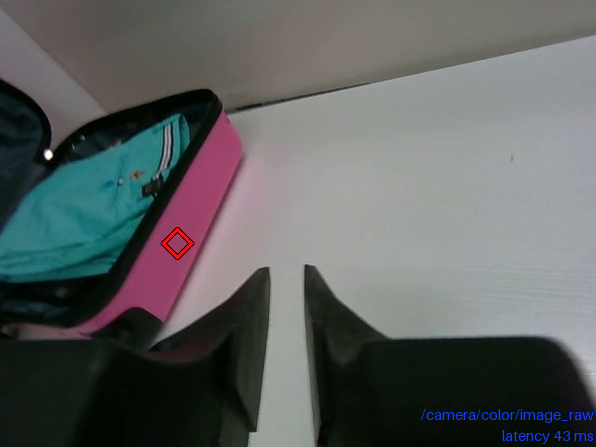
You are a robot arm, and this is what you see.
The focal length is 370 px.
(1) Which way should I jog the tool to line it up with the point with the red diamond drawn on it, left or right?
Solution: left
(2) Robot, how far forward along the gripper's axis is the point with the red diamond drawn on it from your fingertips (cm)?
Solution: 21.1
